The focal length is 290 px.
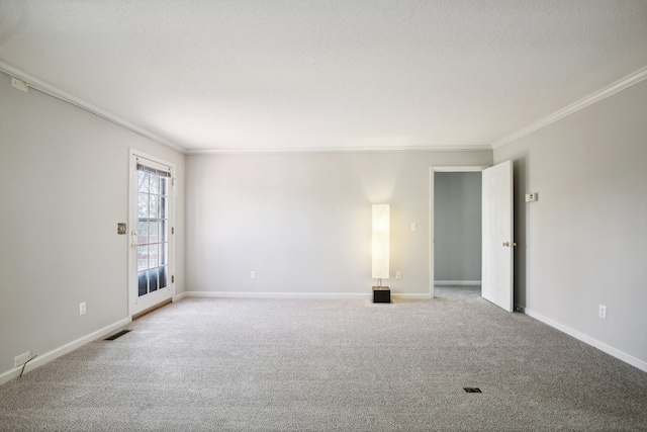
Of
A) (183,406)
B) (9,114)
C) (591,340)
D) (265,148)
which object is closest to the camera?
(183,406)

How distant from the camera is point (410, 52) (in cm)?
212

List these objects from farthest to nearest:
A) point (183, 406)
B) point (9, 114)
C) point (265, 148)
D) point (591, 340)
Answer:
point (265, 148) > point (591, 340) > point (9, 114) > point (183, 406)

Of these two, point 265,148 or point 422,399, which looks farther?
point 265,148

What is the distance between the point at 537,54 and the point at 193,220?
195 inches

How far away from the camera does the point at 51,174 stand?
2688 mm

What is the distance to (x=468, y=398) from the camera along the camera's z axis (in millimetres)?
2064

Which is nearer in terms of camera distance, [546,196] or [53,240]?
[53,240]

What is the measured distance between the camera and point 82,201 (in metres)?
3.02

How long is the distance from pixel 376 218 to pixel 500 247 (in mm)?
1852

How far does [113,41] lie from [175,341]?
2757mm

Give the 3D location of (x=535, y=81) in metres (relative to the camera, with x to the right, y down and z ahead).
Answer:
(1.90, -1.20, 2.59)

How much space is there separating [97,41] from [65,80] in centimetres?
92

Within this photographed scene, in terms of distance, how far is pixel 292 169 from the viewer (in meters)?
4.96

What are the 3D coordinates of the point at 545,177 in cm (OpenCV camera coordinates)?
(279, -48, 364)

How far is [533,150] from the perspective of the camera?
3852mm

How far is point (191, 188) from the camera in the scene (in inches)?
198

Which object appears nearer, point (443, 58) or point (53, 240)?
point (443, 58)

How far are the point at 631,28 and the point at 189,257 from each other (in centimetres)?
567

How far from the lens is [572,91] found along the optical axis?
9.27 feet

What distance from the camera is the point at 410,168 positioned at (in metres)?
4.91

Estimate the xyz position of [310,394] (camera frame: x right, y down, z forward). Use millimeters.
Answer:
(-93, 1304, 2121)

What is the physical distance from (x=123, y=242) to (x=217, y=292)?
5.99 ft
